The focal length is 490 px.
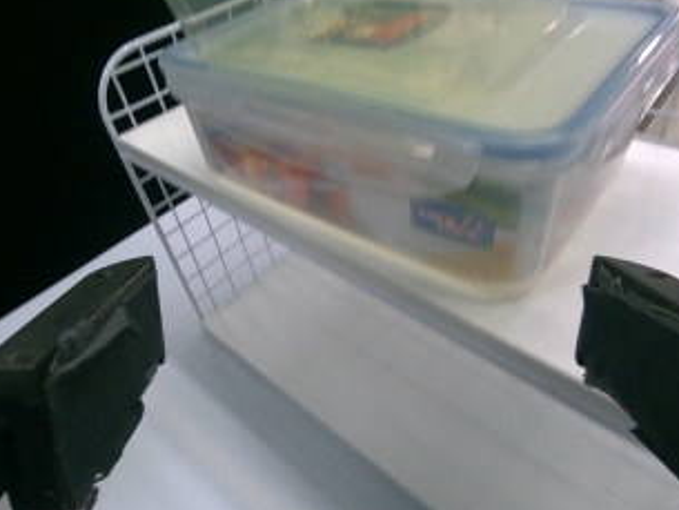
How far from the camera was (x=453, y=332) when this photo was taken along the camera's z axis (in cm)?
17.8

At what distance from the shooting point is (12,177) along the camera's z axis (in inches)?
38.91

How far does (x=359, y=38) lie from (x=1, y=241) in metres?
1.090

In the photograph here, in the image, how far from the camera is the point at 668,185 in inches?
8.26

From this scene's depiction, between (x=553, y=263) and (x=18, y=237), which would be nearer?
(x=553, y=263)

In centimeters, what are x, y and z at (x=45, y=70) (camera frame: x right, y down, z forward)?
(-59.9, -37.8, 96.5)

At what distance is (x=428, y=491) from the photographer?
30.7 centimetres

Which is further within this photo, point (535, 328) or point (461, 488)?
point (461, 488)

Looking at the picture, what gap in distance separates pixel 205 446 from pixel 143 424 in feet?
0.199

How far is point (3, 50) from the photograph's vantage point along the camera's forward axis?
2.939 feet

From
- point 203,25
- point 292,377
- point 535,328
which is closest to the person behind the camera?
point 535,328

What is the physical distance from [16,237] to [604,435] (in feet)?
3.723

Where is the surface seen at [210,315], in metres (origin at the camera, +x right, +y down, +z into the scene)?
(-0.120, 0.056, 0.447)

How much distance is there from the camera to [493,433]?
32.9 cm

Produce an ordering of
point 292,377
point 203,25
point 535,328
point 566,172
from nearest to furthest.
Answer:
point 566,172 → point 535,328 → point 203,25 → point 292,377

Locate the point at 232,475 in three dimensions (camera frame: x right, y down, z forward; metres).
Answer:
(-0.077, 0.159, 0.348)

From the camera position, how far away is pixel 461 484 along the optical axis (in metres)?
0.308

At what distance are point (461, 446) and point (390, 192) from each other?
22.5 cm

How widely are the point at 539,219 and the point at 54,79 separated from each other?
1119 mm

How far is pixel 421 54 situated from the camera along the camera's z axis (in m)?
0.180

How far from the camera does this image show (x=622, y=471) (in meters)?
0.301

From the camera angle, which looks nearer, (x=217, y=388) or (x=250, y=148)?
(x=250, y=148)
